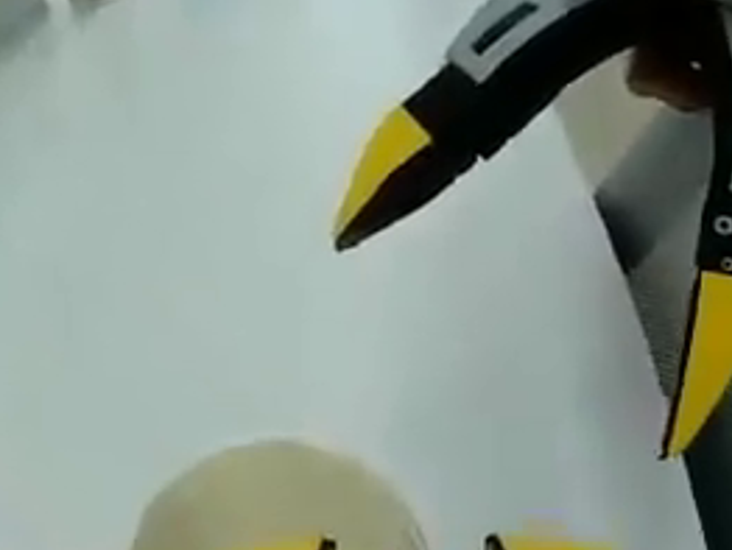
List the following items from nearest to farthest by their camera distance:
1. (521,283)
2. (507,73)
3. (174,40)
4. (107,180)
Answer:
(507,73), (521,283), (107,180), (174,40)

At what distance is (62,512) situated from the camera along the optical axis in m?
0.24

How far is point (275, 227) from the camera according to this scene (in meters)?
0.33

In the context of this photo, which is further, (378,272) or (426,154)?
(378,272)

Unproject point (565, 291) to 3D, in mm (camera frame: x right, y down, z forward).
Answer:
(101, 9, 288)

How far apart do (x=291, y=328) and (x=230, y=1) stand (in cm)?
39.6

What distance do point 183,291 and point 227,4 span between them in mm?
355

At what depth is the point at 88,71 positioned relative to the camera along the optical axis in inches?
18.99

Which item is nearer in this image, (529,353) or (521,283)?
(529,353)

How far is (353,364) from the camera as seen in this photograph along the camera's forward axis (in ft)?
0.90

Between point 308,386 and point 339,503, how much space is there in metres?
0.13

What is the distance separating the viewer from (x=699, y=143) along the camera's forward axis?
0.888 feet

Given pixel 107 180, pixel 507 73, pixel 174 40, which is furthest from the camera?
pixel 174 40

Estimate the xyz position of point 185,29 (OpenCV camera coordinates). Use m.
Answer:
(-0.172, -0.229, 0.506)

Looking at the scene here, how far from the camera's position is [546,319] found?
279 mm

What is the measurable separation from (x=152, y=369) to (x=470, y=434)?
157 mm

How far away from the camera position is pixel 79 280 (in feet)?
1.06

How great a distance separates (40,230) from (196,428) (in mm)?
196

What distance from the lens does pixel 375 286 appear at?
30.2 cm

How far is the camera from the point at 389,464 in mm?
243

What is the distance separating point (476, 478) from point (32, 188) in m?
0.36

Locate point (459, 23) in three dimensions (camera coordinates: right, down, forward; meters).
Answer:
(0.077, -0.212, 0.464)

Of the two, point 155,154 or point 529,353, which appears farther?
point 155,154
